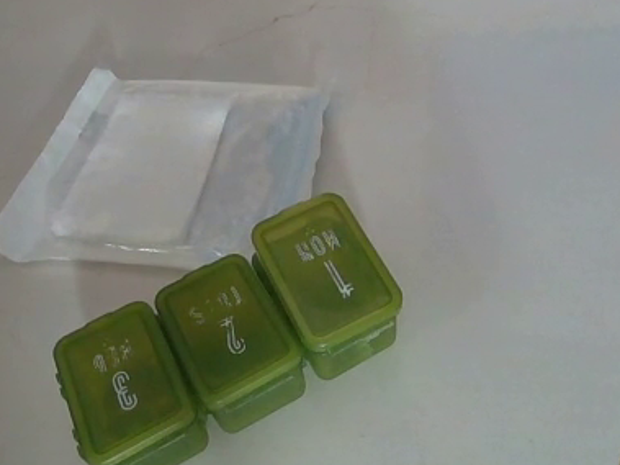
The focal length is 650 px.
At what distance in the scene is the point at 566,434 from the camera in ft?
0.54

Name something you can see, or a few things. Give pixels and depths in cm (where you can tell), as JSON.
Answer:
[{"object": "clear plastic packet", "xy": [159, 167]}, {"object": "green pill case", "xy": [224, 341], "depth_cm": 16.8}]

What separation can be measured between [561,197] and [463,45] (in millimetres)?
92

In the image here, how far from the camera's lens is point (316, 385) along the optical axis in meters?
0.18

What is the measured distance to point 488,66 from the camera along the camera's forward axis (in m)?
0.26

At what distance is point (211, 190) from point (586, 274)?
0.13m

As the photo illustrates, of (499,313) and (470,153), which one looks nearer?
(499,313)

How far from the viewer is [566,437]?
0.541ft

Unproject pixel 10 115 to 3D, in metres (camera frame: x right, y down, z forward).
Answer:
(-0.134, -0.052, 0.282)

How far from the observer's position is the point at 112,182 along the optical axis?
238mm

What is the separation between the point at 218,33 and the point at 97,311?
155 millimetres

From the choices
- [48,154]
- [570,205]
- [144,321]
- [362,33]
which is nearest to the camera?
[144,321]

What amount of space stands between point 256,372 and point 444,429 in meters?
0.05

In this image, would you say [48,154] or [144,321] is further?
[48,154]

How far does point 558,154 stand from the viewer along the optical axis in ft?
0.75

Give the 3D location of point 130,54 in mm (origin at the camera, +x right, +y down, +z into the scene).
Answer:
(-85, -84, 301)

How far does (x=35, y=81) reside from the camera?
0.30 meters

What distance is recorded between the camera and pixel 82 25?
1.062 feet
